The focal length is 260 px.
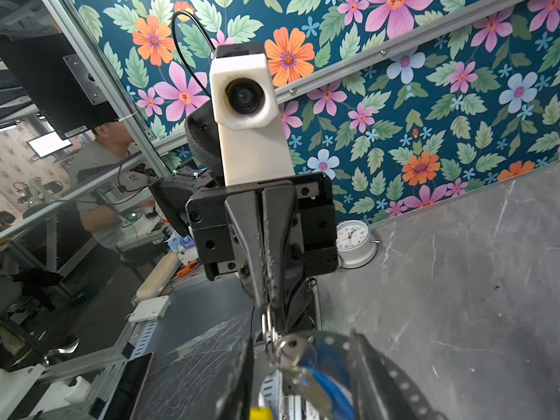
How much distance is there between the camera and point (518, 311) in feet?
1.312

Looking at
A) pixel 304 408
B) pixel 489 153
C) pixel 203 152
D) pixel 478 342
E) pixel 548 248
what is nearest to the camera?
pixel 304 408

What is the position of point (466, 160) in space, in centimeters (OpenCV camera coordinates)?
(51.5, -12.8, 67.3)

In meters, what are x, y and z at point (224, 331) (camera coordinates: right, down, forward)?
(-0.124, 0.262, 0.626)

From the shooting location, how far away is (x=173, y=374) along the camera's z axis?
0.594 meters

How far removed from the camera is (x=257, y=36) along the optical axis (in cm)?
55.7

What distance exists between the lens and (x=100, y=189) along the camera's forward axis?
2.541 feet

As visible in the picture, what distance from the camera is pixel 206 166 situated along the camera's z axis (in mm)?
253

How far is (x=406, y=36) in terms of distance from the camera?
0.521 meters

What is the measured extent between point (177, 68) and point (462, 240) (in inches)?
28.68

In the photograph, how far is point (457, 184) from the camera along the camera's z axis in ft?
2.318

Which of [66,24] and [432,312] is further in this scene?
[66,24]

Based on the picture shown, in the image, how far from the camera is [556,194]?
52.8cm

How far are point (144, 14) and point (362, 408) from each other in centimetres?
70.8

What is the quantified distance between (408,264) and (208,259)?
50.4 cm

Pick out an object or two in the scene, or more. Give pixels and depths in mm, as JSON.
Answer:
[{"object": "blue-tagged key", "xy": [293, 349], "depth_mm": 98}]

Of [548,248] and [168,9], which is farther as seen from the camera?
[168,9]

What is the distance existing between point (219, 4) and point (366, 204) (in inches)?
23.13
